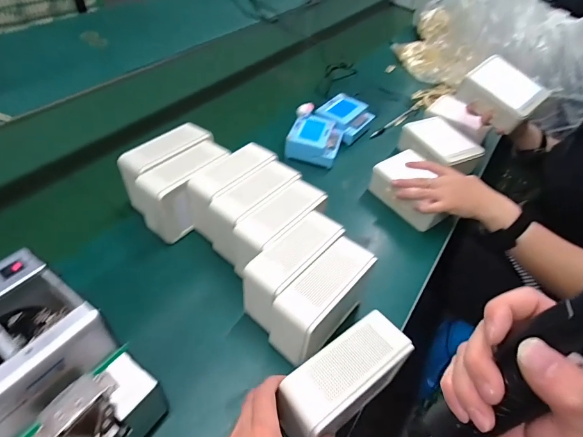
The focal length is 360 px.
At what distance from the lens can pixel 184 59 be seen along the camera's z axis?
3.666 feet

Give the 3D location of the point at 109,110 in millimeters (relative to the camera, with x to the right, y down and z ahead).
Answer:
(-474, -281, 948)

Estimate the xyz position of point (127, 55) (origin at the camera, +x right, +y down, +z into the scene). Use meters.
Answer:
(-0.482, -0.478, 1.070)

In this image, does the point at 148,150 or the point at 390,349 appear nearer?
the point at 390,349

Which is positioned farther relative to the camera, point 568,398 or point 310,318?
point 310,318

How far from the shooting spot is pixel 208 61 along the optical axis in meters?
1.21

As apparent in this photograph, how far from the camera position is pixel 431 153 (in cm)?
72.1

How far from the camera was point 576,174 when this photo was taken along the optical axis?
625mm

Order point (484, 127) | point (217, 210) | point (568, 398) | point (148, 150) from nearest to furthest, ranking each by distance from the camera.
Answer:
1. point (568, 398)
2. point (217, 210)
3. point (148, 150)
4. point (484, 127)

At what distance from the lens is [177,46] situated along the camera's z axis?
1121 mm

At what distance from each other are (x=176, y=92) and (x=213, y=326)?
2.901 ft

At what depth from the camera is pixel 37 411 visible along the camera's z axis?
30.4 cm

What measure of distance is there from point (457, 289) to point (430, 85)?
564mm

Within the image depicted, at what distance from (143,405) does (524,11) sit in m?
1.22

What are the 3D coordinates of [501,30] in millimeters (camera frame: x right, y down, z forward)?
(530, -473, 918)

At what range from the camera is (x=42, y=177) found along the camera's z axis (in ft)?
2.14

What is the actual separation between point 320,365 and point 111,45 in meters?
1.10

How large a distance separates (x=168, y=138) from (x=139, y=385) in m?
0.36

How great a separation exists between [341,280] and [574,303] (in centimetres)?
25.0

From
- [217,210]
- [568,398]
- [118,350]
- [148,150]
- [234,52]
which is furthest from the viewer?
[234,52]

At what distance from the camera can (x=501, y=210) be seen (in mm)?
570

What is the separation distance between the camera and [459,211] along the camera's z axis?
586 mm
